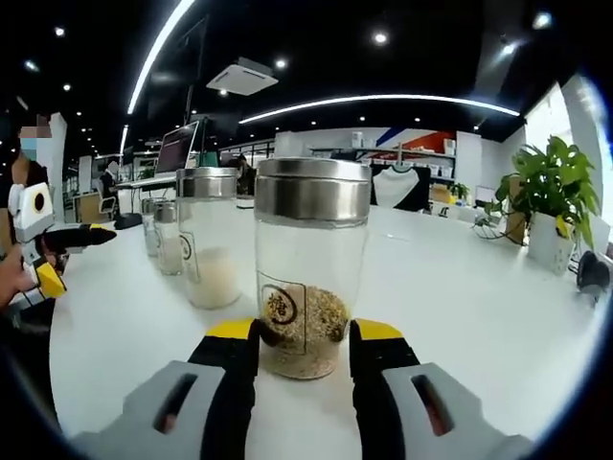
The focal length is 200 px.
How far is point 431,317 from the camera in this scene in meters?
0.155

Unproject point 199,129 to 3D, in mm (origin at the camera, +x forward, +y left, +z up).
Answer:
(1673, 1060, 1009)

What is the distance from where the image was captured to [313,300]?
8.7 centimetres

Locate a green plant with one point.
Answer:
[548,196]

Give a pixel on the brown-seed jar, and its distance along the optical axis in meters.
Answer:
[307, 268], 0.083 meters

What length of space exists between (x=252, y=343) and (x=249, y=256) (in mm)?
215

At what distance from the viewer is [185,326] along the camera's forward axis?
0.437ft

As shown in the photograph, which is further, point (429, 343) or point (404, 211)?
point (404, 211)

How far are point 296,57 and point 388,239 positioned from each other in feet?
11.534

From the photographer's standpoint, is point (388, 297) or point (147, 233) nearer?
point (388, 297)

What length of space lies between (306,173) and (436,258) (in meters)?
0.346

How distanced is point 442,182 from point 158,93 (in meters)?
6.460

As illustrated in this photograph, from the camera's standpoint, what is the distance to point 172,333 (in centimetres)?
12.1

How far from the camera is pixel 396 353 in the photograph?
2.58 inches

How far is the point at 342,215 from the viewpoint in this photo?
0.078 metres

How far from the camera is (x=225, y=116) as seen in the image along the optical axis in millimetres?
1763

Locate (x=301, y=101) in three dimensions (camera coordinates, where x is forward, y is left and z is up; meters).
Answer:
(4.179, 0.075, 3.094)

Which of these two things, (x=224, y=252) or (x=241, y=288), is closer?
(x=224, y=252)

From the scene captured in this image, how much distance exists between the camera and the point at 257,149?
5648mm
